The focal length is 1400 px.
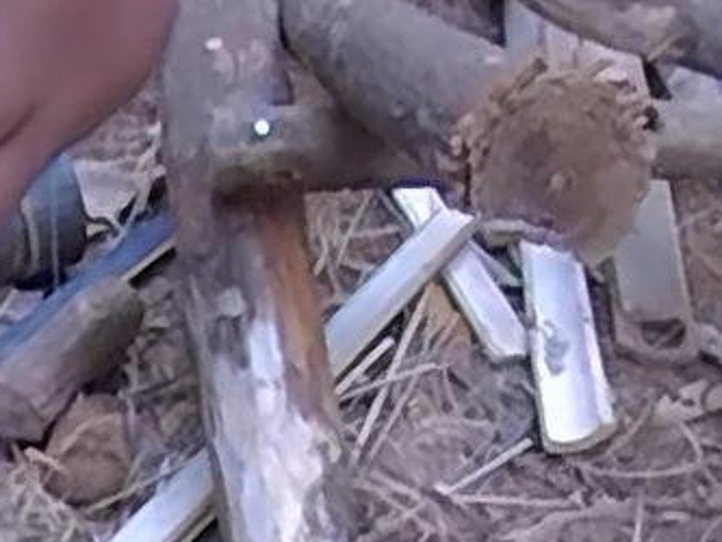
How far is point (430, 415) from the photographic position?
33.00 inches

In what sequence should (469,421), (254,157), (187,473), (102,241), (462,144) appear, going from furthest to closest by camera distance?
(102,241)
(469,421)
(187,473)
(254,157)
(462,144)

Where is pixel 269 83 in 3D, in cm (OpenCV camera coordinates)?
(-4.7, -9.6, 71.8)

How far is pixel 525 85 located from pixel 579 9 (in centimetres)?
57.8

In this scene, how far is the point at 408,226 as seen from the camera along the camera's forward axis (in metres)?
1.00

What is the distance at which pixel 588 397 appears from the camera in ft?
2.73

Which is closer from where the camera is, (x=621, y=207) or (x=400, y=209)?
(x=621, y=207)

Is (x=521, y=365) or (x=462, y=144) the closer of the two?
(x=462, y=144)

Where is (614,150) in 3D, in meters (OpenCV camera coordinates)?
(0.078, -0.037, 0.433)

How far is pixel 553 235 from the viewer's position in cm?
43.4

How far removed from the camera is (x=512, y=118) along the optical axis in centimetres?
42.4

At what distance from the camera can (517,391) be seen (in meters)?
0.86

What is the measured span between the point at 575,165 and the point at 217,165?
27.2 centimetres

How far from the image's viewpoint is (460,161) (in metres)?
0.43

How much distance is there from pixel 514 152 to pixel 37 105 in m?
0.17

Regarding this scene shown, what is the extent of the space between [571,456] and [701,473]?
7.6 cm

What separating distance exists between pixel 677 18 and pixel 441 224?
207 mm

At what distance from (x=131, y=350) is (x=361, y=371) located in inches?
5.64

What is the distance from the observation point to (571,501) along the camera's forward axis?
0.78 m

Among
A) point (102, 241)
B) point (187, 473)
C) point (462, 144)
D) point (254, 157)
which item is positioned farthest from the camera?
point (102, 241)

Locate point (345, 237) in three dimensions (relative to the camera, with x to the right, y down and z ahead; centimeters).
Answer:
(-1.1, -2.4, 100.6)

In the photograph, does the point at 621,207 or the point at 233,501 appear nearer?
the point at 621,207

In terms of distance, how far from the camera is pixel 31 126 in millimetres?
487
